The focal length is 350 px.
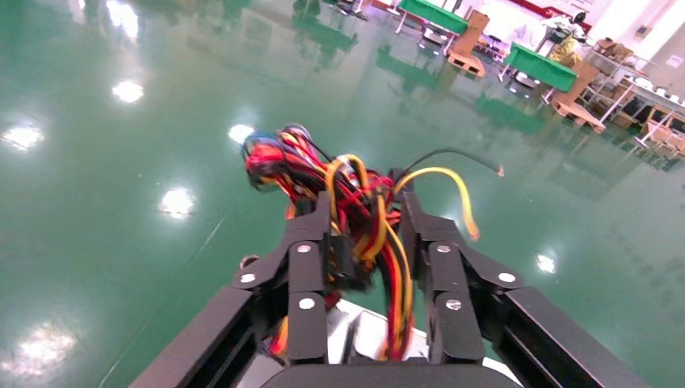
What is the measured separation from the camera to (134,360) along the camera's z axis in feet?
3.397

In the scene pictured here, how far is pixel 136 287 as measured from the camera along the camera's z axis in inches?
46.72

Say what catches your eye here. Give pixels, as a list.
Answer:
- wires [323, 170]

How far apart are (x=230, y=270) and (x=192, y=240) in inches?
7.91

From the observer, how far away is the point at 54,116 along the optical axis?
1.613m

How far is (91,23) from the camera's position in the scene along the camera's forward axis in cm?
232.6

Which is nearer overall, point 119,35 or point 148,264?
point 148,264

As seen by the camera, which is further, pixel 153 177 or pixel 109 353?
pixel 153 177

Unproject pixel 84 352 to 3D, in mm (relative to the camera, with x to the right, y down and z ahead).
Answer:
(-753, 445, 1008)

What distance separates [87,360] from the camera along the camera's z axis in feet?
3.270

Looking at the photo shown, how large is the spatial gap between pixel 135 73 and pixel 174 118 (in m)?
0.481

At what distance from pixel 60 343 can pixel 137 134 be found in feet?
3.381

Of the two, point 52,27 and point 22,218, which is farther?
point 52,27

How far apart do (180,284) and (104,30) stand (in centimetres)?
206.4

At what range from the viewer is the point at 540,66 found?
5895 mm

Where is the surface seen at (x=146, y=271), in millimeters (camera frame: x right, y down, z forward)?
(-702, 259, 1239)

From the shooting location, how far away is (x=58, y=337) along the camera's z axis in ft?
3.323

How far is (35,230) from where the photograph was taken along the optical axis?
1.210 meters
